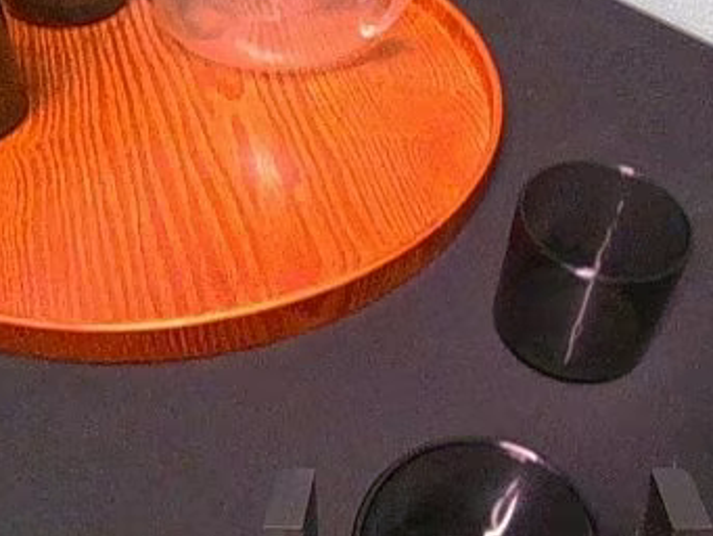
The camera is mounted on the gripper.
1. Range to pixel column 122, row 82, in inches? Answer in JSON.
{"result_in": 16.9}
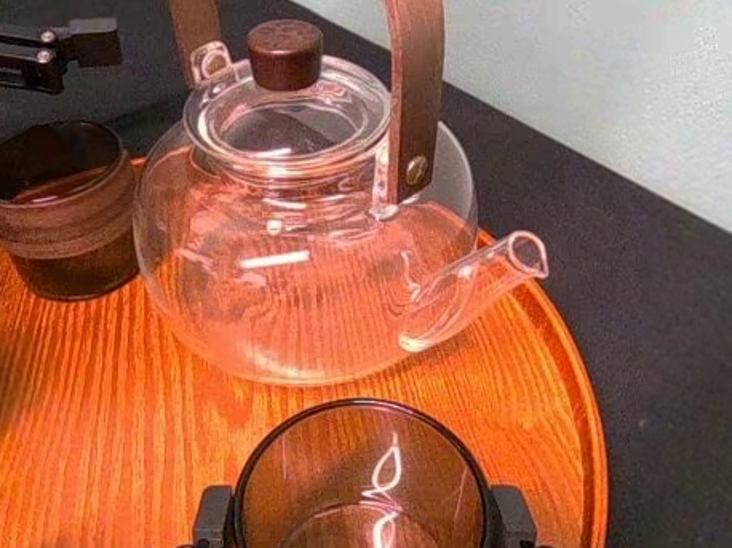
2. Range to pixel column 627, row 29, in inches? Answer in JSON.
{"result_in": 13.6}
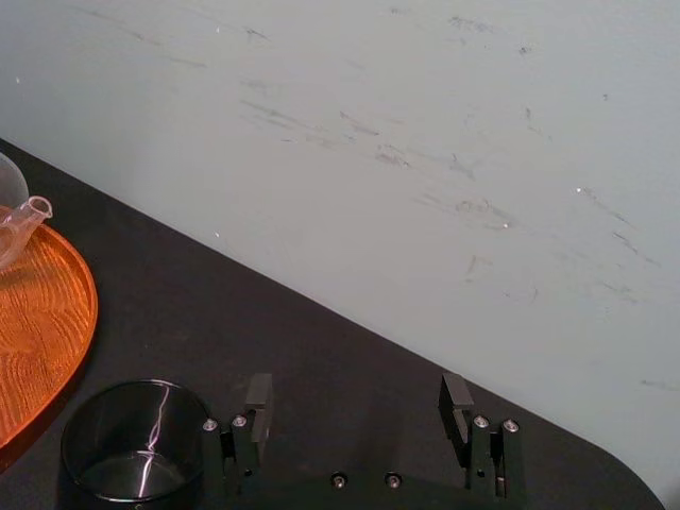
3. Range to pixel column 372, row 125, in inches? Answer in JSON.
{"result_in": 14.5}
